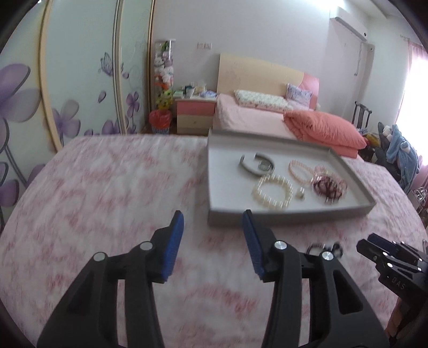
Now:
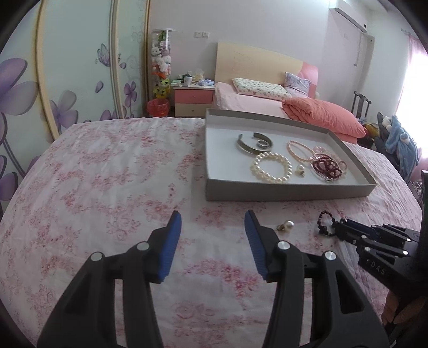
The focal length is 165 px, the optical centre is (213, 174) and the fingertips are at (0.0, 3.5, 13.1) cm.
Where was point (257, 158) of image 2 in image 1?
[259, 181]
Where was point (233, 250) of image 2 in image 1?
[233, 276]
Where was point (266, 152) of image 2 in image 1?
[267, 174]
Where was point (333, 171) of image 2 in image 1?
[334, 192]
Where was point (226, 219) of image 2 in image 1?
[228, 245]
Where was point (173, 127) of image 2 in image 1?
[175, 147]
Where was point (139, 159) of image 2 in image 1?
[142, 181]
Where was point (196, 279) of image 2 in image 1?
[198, 302]
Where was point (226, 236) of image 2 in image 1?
[227, 262]
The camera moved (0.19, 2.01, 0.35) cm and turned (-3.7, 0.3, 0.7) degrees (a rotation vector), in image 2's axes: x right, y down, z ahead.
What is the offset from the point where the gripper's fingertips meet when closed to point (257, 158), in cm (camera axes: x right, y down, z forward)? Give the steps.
In image 1: (259, 181)
Lens distortion: too large to triangulate
Estimated depth ≈ 25.1 cm
Right of the camera ≈ 6.9 cm
Down from the camera ≈ -2.6 cm
Offset = (right, down, depth) − fingertips = (6.9, -2.6, 25.1) − (0.0, 3.5, 13.1) = (6.9, -6.1, 12.0) cm
Between the fingers? no
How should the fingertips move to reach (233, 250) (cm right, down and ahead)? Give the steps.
In image 1: (233, 276)
Lens distortion: too large to triangulate
Estimated depth ≈ 14.8 cm
Right of the camera ≈ 2.0 cm
Down from the camera ≈ 7.4 cm
Offset = (right, down, depth) − fingertips = (2.0, 7.4, 14.8) − (0.0, 3.5, 13.1) = (2.0, 3.9, 1.7) cm
Between the fingers? no
